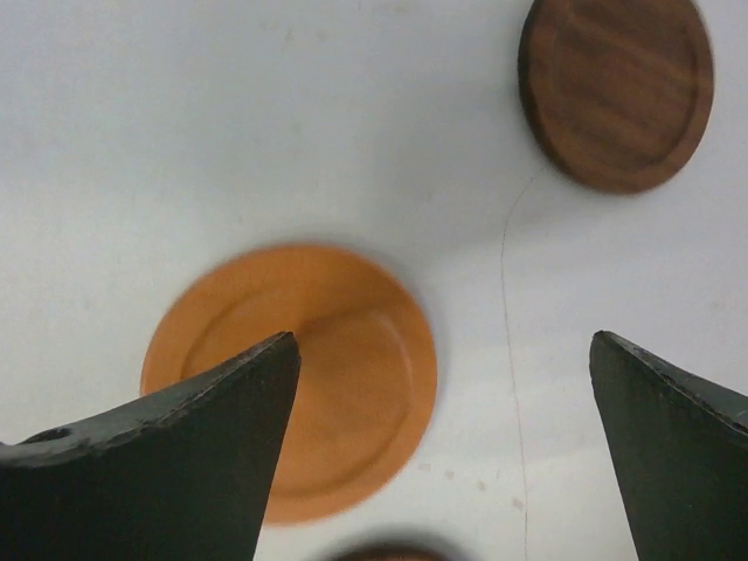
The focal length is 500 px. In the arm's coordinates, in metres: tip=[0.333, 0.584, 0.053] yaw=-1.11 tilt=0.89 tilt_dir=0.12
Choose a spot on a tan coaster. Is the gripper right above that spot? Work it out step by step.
Tan coaster: pixel (307, 291)
Where the gripper would land: (419, 329)
Gap right in the image: about -0.036 m
Gap up in the image: about 0.013 m
Image right, in the arm's axes = (cos(yaw), sin(yaw)) = (cos(-1.11), sin(-1.11)) = (0.445, -0.896)
Image up, in the arm's axes = (-sin(yaw), cos(yaw)) = (0.896, 0.445)
Move = gap right * image right + gap up * image up = -0.036 * (0.445, -0.896) + 0.013 * (0.896, 0.445) = (-0.004, 0.038) m
Goal = tip + move = (0.333, 0.584) + (-0.004, 0.038) = (0.329, 0.622) m
Length of the move = sqrt((-0.004)^2 + 0.038^2) = 0.038 m
Lined up (within 0.02 m)? 0.038 >= 0.02, so no
